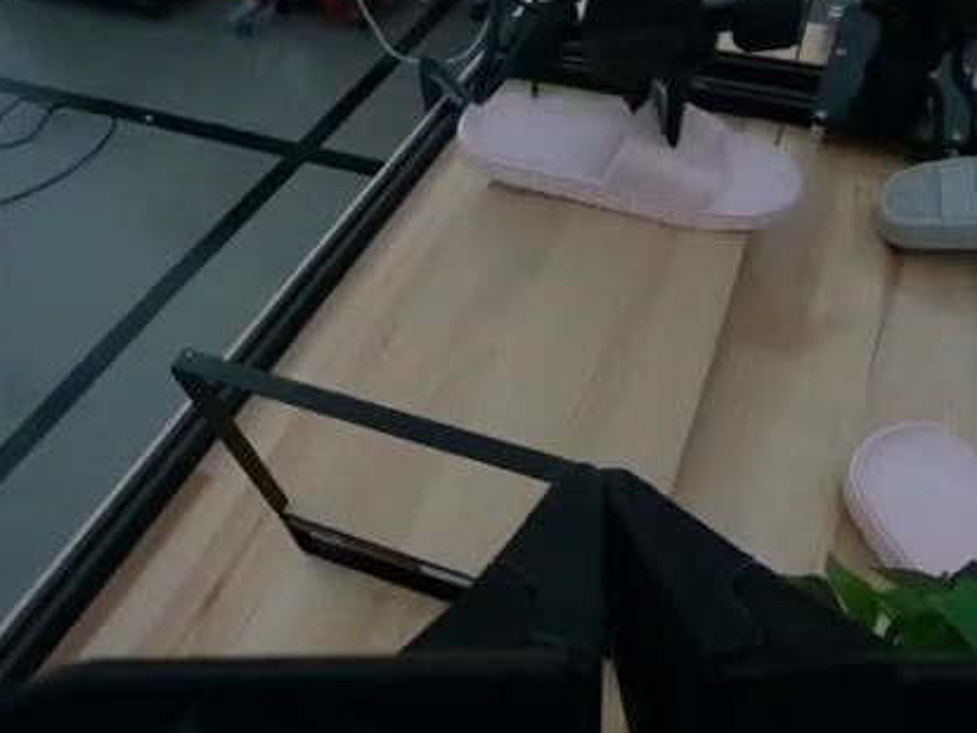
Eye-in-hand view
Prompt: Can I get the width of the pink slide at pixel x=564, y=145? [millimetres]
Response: approx. 70 millimetres

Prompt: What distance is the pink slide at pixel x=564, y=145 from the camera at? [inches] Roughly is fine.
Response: approx. 22 inches

